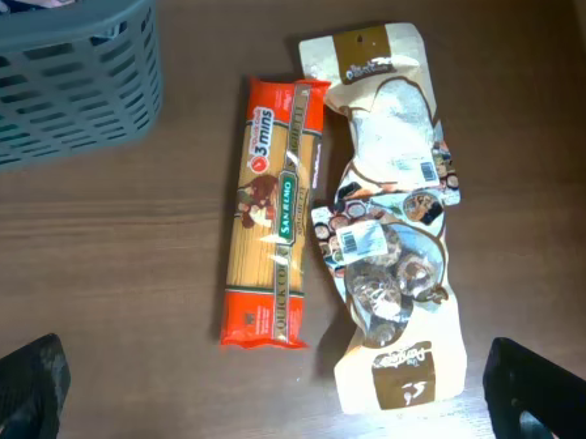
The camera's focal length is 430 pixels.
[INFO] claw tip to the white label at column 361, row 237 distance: 38.2cm.
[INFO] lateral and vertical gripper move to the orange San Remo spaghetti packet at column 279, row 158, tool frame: 0.1cm left; 7.6cm down.
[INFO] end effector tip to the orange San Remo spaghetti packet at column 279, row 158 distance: 37.4cm.
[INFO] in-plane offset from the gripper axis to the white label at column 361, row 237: 9.0cm right; 15.6cm down.
